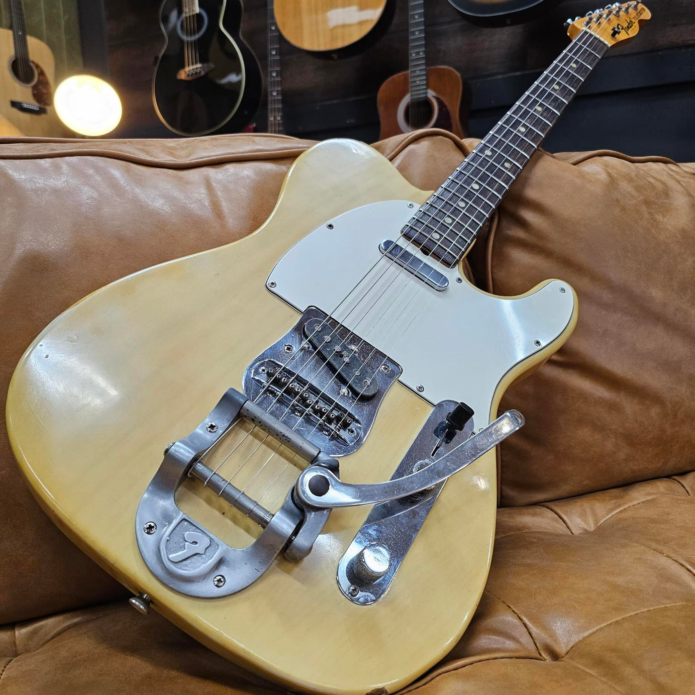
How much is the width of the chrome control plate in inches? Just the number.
1.4
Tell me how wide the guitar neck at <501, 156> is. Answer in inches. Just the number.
1.9
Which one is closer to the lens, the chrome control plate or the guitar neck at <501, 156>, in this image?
chrome control plate
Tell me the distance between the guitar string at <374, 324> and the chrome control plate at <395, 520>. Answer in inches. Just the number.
6.5
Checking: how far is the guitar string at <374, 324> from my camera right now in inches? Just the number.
26.7
